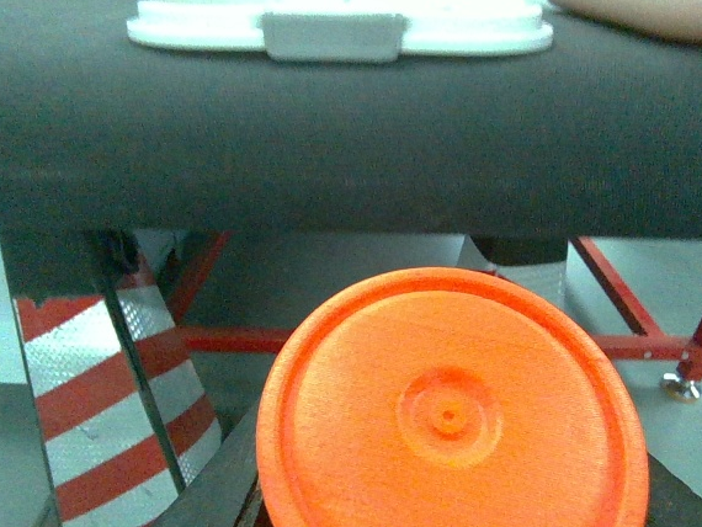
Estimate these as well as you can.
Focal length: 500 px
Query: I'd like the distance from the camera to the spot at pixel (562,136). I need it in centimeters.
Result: I'd estimate 20.2 cm.
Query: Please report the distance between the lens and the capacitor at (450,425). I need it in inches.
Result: Maybe 2.5 in.
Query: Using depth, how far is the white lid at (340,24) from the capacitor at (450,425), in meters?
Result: About 0.197 m, straight-line.
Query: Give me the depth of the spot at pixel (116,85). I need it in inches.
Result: It's 8.7 in away.
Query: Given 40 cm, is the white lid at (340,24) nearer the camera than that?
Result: Yes
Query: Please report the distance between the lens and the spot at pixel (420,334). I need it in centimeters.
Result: The camera is 6.7 cm from the spot at pixel (420,334).
